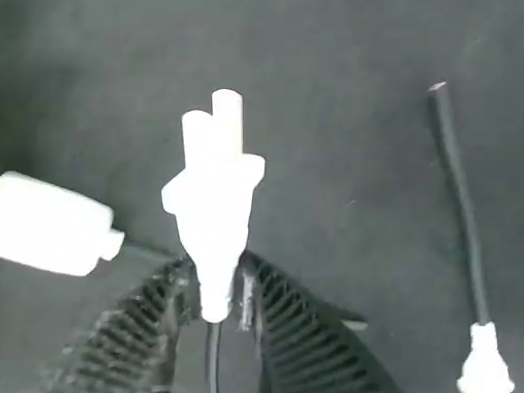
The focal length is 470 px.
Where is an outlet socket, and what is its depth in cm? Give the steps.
Location: (39, 228)
Edges: (38, 269), (61, 187)
Span in pixels = sqrt((61 - 38)^2 + (269 - 187)^2) = 85 px
Physical span: about 3.6 cm
Distance from the camera = focal length * physical span / span in pixels = 470 * 3.6 / 85 = 19.9 cm
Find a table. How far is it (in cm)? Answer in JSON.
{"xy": [336, 46], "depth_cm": 18.7}
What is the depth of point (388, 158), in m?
0.205
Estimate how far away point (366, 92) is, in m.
0.194
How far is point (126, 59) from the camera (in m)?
0.189
